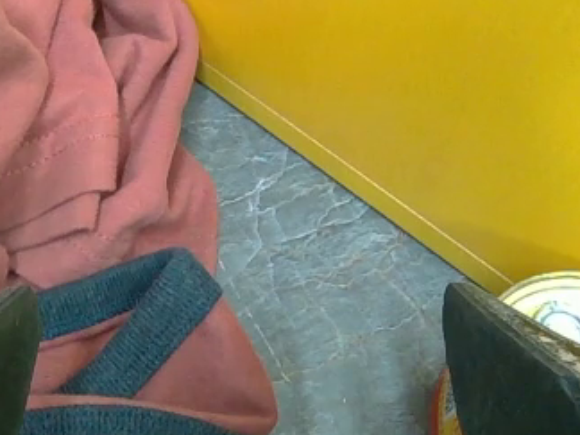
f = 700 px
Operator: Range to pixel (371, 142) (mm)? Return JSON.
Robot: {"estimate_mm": 216}
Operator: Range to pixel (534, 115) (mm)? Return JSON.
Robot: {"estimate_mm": 170}
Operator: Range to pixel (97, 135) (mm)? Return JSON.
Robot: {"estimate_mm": 194}
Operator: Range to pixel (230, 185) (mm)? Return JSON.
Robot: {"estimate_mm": 238}
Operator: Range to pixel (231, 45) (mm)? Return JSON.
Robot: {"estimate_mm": 229}
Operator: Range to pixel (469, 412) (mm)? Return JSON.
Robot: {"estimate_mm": 133}
